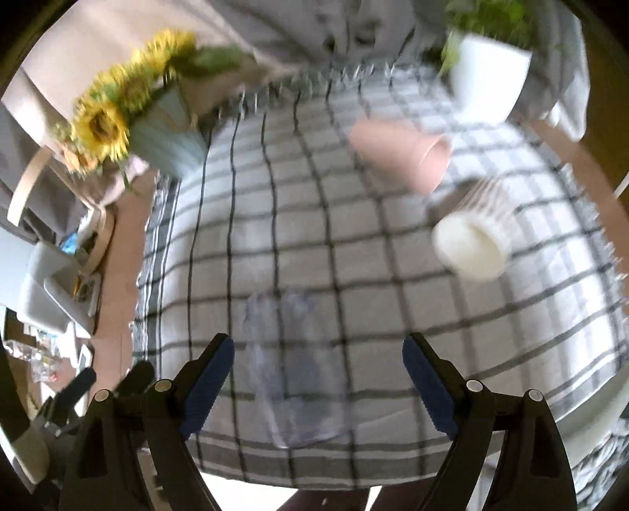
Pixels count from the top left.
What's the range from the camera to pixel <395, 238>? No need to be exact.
0.24 m.
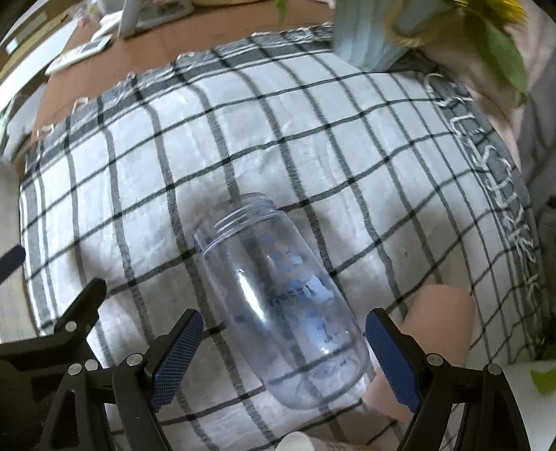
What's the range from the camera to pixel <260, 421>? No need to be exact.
0.14 m.
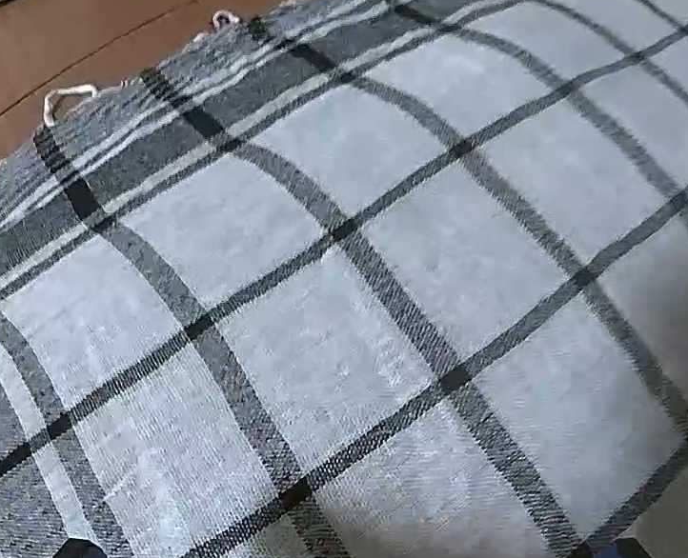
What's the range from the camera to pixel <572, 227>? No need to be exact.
0.18 m.
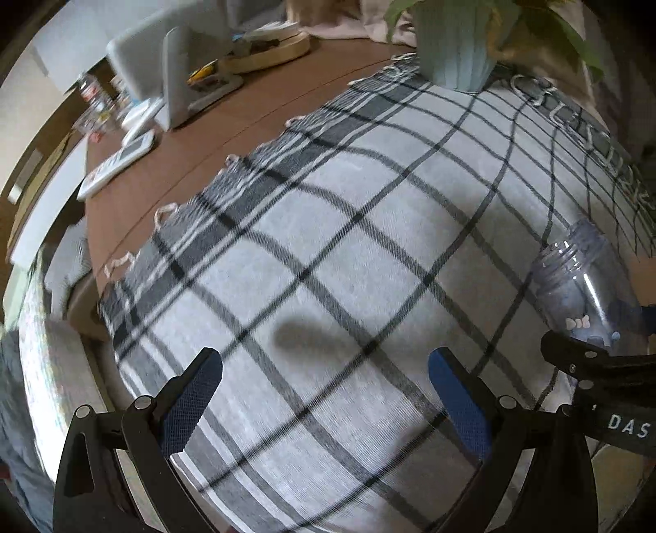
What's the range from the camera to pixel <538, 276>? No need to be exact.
0.14 m.
